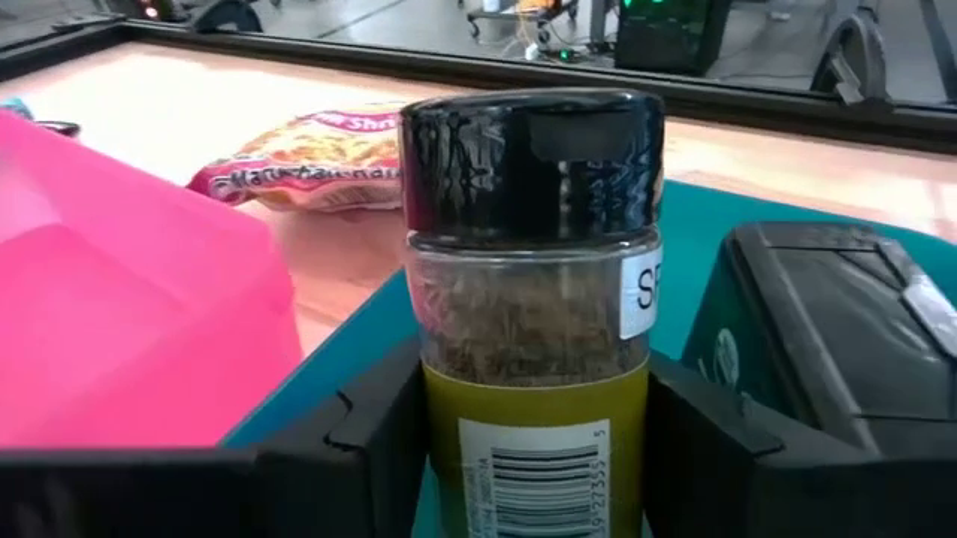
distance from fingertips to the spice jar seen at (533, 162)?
about 5.5 cm
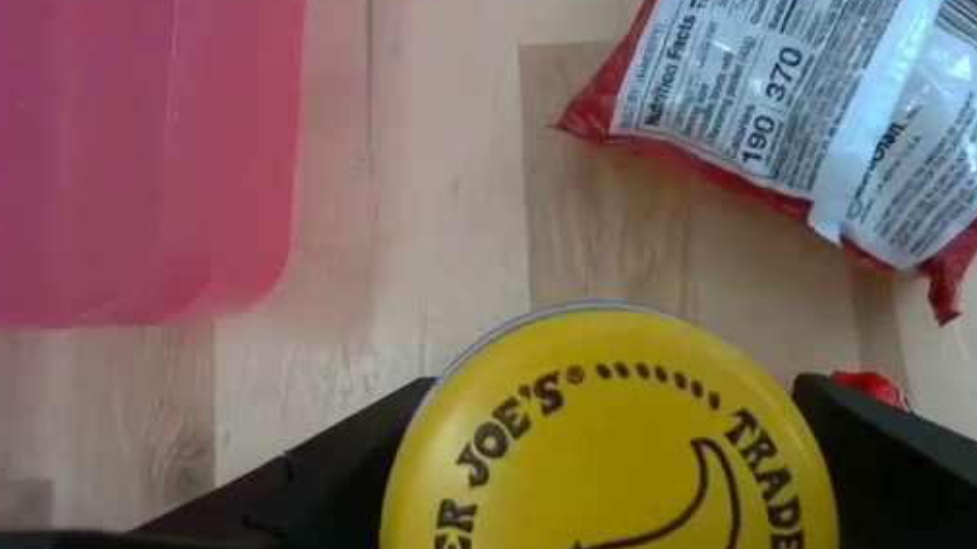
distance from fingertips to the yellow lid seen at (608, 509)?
about 4.0 cm
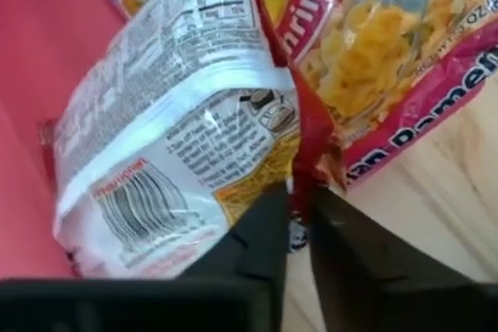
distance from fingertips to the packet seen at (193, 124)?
about 3.6 cm
